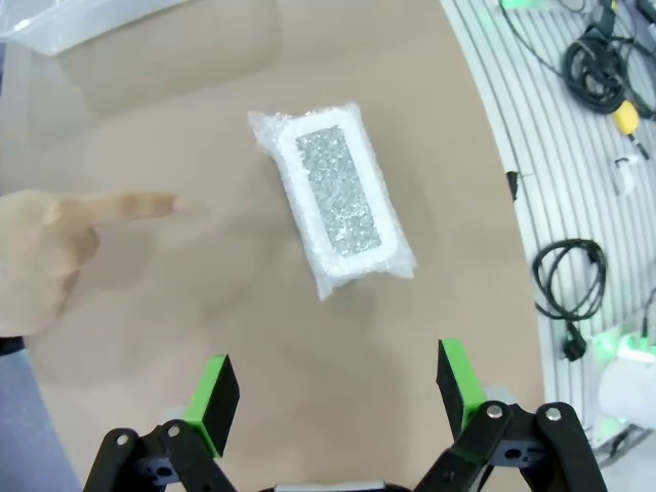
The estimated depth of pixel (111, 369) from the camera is 34.2 centimeters.
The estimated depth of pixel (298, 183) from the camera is 30.1 centimeters.
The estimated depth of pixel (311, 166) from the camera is 30.1 centimeters.
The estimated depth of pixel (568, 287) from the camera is 51.2 centimeters.
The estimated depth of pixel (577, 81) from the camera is 50.1 centimeters.
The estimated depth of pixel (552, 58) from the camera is 51.7 centimeters.
